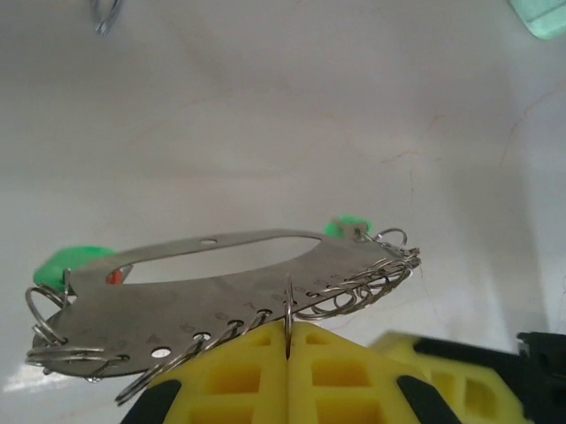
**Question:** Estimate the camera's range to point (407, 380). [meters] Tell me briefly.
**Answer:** The distance from the camera to point (407, 380) is 0.06 meters.

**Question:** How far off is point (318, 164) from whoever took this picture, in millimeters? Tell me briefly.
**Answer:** Point (318, 164) has a depth from the camera of 279 millimeters.

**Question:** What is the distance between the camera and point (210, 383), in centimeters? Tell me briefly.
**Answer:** The range from the camera to point (210, 383) is 7 centimeters.

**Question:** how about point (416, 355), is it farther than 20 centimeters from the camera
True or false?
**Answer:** false

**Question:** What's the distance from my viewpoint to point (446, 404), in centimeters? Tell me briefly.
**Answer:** Measured from the camera, point (446, 404) is 6 centimeters away.

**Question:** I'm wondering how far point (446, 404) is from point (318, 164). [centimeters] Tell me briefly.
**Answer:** The distance from point (318, 164) to point (446, 404) is 23 centimeters.

